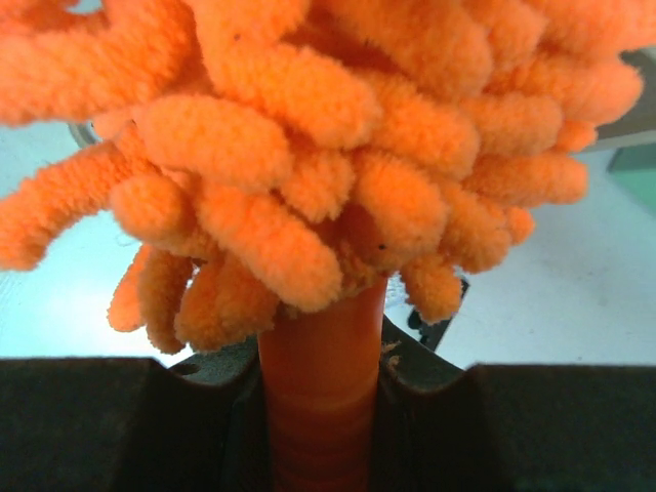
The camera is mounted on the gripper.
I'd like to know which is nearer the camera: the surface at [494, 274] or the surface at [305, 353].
surface at [305, 353]
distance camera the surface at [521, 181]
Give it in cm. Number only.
6.4
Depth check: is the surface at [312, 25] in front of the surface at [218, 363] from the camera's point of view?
Yes.
